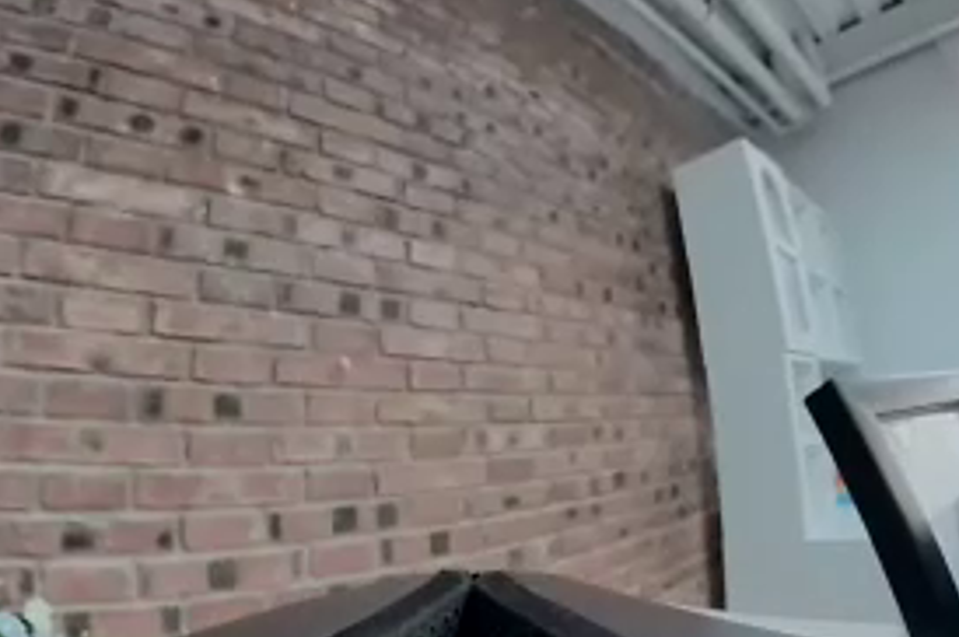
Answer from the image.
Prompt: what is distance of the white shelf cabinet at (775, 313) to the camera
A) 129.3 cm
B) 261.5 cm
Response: A

